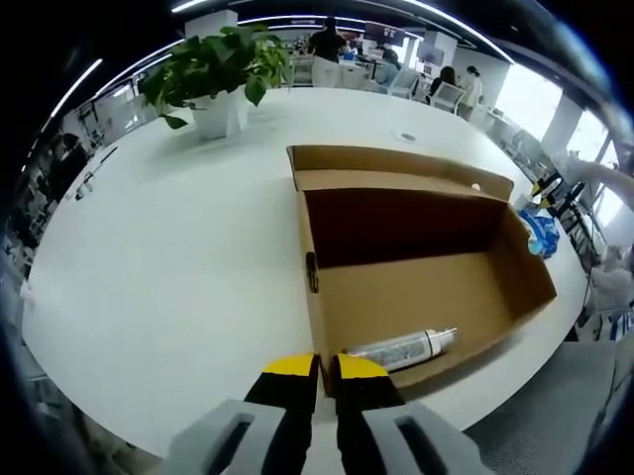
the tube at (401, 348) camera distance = 16.1 centimetres
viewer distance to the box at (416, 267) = 24.1 centimetres
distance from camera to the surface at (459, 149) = 49.0 centimetres
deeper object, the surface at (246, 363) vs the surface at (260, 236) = the surface at (260, 236)
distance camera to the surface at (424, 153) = 42.1 centimetres
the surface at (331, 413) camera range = 15.3 centimetres
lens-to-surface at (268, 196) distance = 29.1 centimetres
